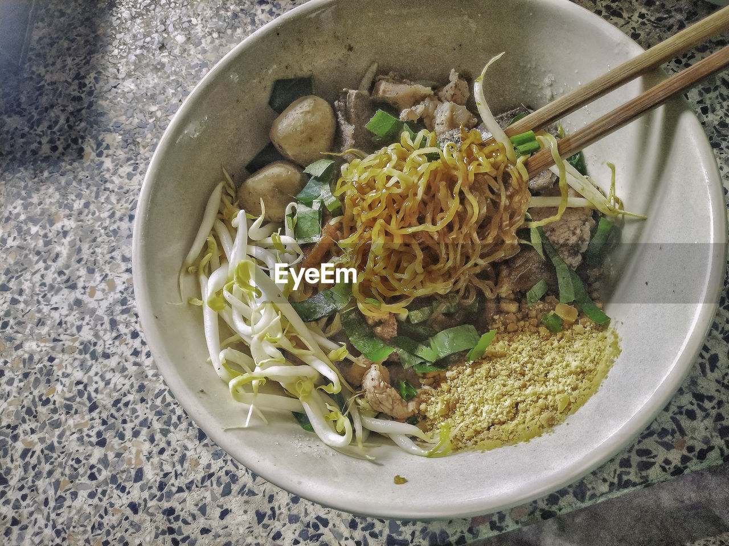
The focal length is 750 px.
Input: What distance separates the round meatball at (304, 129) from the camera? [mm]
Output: 252 mm.
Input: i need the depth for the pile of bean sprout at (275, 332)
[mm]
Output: 235 mm.
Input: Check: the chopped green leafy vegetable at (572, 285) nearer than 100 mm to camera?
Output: No.
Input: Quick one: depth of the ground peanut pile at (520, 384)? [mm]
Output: 228 mm.
